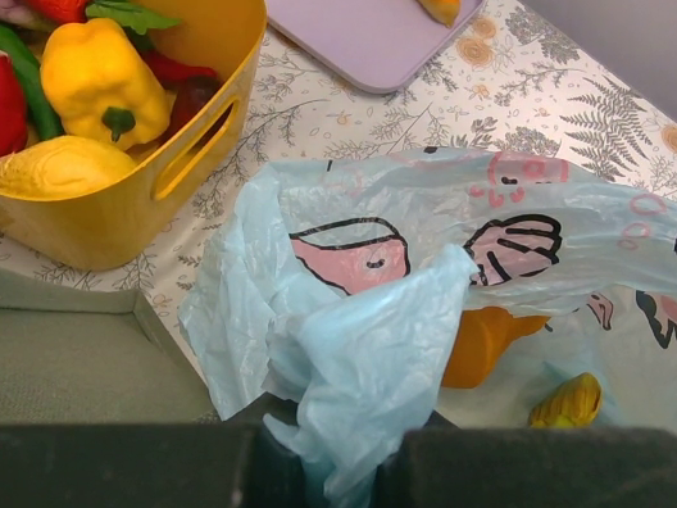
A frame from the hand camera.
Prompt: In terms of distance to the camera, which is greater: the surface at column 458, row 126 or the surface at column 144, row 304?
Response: That would be the surface at column 458, row 126.

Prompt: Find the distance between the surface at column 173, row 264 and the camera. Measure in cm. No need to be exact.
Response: Approximately 36 cm.

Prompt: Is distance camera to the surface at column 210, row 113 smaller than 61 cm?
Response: yep

